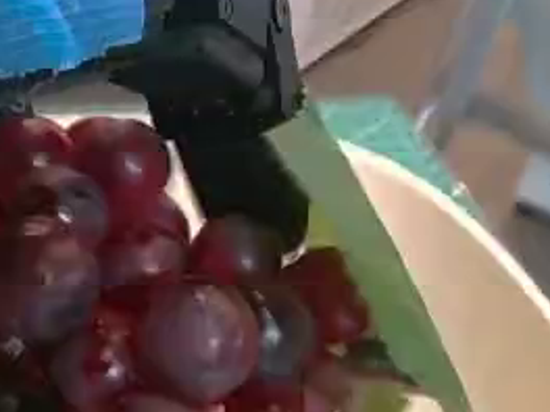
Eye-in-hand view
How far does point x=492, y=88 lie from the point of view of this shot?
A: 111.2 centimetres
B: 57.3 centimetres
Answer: A
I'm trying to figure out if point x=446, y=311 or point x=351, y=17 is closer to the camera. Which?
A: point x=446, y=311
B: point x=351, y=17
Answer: A
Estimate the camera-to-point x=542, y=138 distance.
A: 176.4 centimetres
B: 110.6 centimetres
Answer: B
